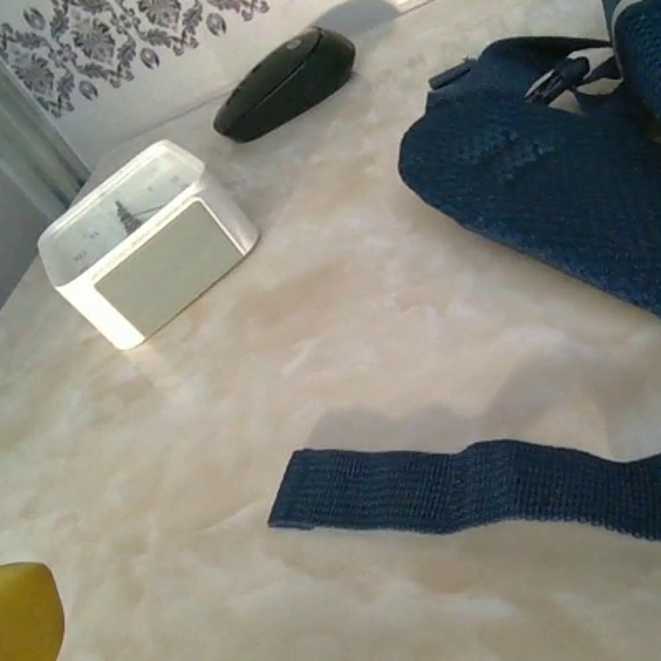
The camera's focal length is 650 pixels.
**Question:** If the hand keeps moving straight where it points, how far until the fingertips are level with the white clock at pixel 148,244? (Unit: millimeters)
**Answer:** Something like 195mm.

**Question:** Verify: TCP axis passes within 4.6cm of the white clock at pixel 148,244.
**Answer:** nope

